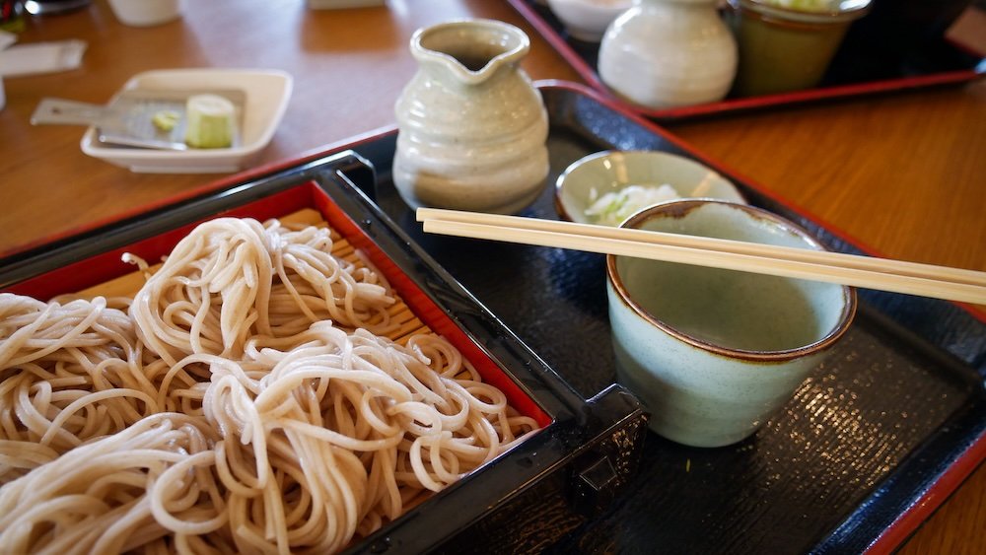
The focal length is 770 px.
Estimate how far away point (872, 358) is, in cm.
31.6
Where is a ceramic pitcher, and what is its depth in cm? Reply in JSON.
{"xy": [470, 121], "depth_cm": 32.3}
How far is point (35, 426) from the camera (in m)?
0.233
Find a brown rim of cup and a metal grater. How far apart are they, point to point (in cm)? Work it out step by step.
Brown rim of cup: at (713, 347), depth ~ 24.1 cm
Metal grater: at (135, 116), depth ~ 42.3 cm
Offset in the image plane ~ 28.8 cm
Depth offset = 42.3 - 24.1 = 18.2 cm
Straight-line distance = sqrt(offset in the image plane**2 + depth offset**2) = sqrt(28.8**2 + 18.2**2) = 34.1 cm
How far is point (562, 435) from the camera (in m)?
0.232
